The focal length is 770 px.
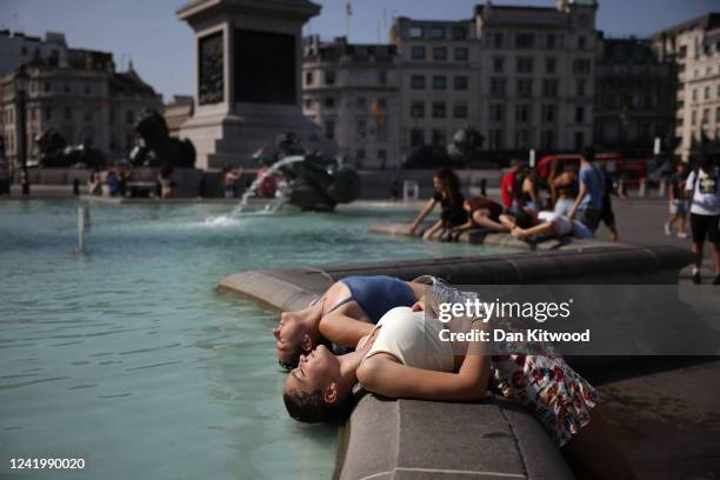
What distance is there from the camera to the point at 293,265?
9.65 m

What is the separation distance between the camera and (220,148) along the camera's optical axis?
97.7 feet

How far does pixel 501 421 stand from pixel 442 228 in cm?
902

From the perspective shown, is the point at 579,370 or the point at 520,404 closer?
the point at 520,404

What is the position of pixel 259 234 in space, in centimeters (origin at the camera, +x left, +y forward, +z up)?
(180, 1380, 9)

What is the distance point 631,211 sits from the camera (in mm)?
25406

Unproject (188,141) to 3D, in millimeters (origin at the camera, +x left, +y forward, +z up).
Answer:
(6566, 29516, 3768)

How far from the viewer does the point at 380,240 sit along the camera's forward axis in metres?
12.6

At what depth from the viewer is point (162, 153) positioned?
29359 mm

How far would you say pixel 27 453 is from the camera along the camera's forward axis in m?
3.44

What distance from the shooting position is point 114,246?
465 inches

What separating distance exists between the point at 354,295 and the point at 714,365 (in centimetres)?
289

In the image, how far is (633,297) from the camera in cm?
689

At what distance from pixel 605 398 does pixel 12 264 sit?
25.4 feet

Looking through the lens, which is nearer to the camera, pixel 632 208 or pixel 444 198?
pixel 444 198

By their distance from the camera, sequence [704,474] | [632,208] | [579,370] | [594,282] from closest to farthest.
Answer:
[704,474] < [579,370] < [594,282] < [632,208]

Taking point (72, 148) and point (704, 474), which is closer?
point (704, 474)

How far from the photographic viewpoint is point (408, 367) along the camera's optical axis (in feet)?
10.6

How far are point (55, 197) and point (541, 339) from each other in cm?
2721

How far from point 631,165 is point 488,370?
5562 cm

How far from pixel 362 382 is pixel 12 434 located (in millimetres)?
1719

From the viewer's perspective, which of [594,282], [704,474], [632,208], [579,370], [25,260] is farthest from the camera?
[632,208]

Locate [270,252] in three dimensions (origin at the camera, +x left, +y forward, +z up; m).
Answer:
(1.29, 11.02, -0.18)
